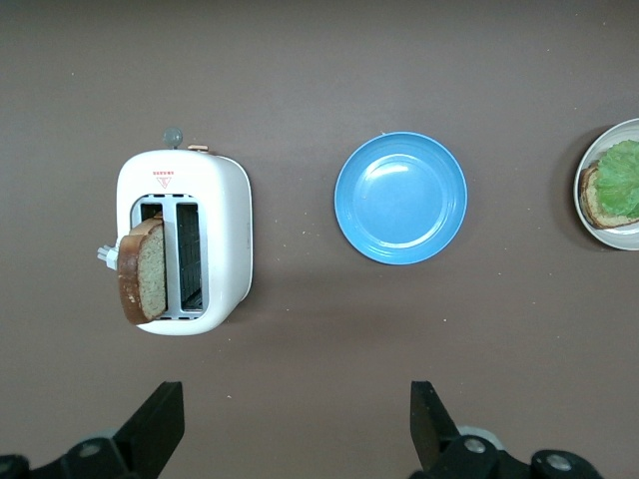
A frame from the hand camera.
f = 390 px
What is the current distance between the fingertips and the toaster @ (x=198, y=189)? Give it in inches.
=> 13.0
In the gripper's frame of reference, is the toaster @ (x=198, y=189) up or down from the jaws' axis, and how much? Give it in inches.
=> up 3.9
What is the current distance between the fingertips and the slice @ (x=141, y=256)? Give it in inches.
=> 11.4
